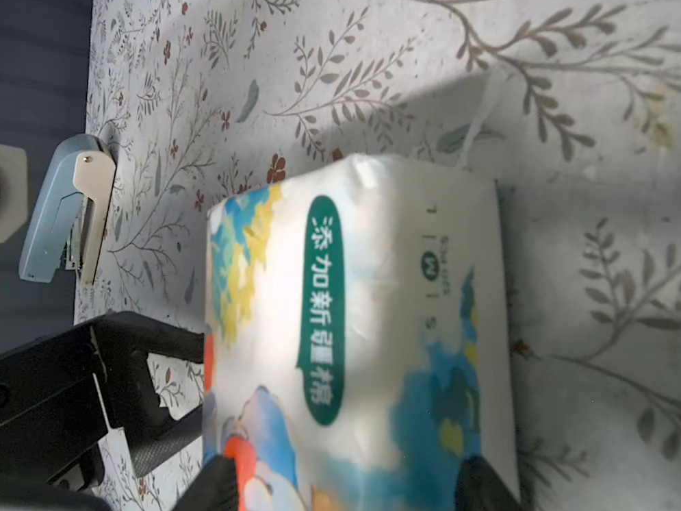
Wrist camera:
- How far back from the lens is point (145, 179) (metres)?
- Around 0.379 metres
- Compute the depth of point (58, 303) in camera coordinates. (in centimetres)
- Around 62.8 centimetres
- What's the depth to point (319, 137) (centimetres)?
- Around 19.9 centimetres
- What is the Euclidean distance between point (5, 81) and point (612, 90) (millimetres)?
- Around 700 millimetres
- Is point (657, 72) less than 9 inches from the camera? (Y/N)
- Y
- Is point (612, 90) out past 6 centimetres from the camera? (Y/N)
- Y
